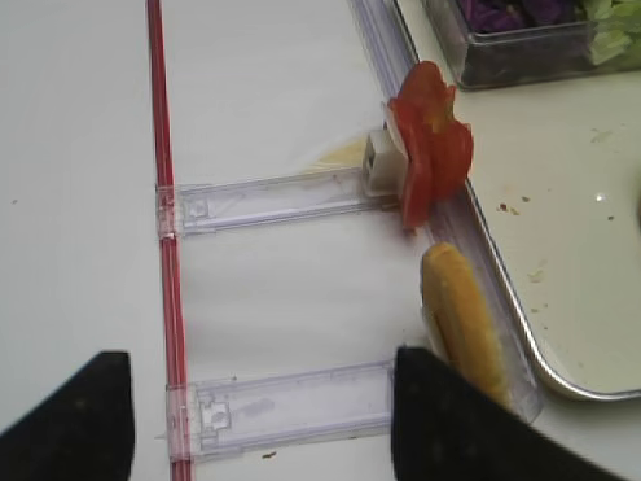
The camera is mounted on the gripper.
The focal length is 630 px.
Input: What's the remaining forward stroke to the red strip near (x=170, y=250) in m? Tell me briefly.
Output: Approximately 0.262m.
Input: left/right distance from the fingertips to the red strip near (x=170, y=250)
Measure in m. Tell me briefly.
Output: About 0.053m to the left, I think.
